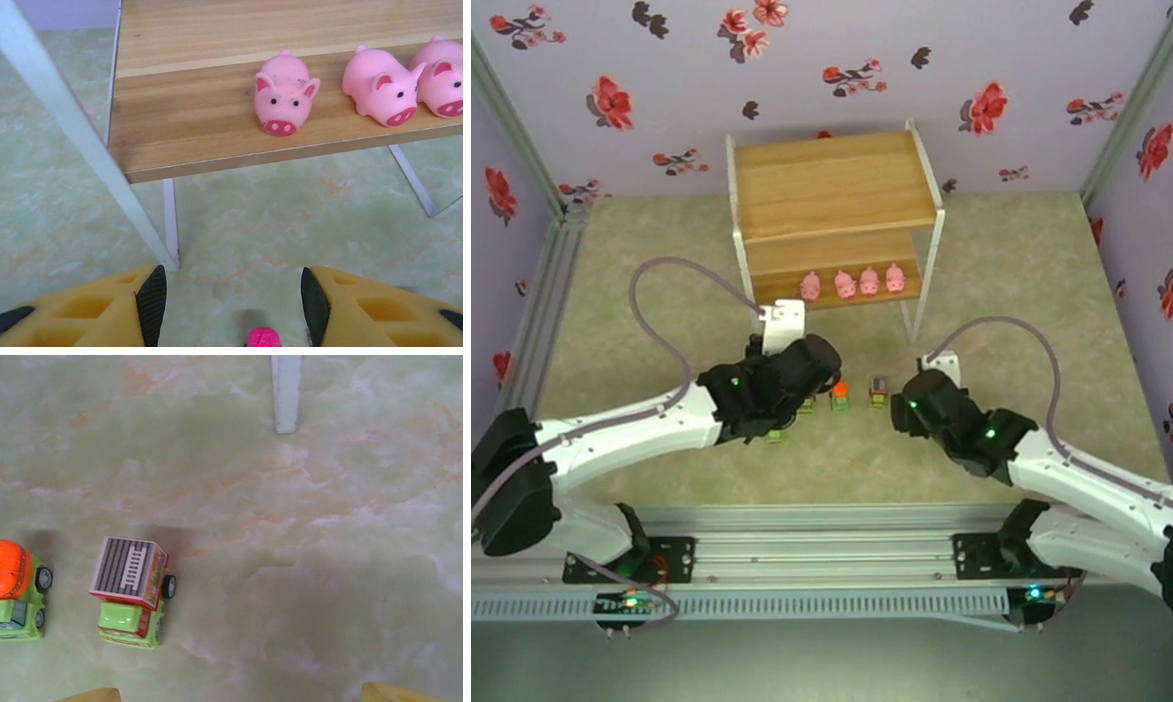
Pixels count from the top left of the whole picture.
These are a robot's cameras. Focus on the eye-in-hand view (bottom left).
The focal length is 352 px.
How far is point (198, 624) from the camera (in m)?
0.187
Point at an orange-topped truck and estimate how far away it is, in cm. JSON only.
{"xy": [3, 586], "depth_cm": 16.8}
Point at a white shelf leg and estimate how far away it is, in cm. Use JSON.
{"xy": [287, 390], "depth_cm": 18.3}
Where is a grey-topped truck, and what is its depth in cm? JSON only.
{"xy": [132, 591], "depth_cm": 15.8}
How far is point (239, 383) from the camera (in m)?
0.235
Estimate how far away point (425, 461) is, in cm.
20.6
